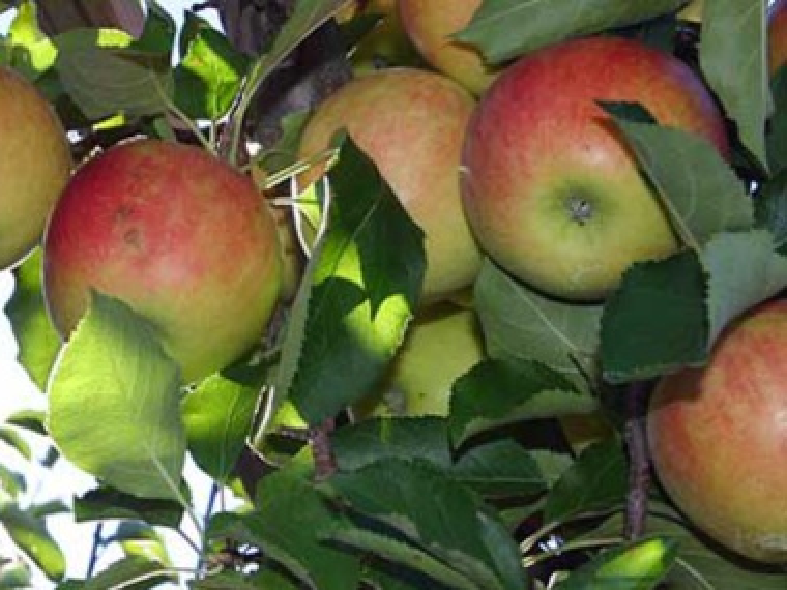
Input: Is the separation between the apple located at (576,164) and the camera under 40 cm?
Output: no
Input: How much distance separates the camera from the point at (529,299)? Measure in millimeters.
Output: 845 mm
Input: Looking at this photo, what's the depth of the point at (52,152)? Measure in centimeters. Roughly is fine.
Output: 92 cm
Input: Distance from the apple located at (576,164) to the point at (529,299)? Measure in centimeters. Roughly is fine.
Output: 5 cm
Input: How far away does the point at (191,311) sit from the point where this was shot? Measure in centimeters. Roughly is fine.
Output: 84 cm
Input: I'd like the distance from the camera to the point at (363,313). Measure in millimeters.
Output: 817 mm
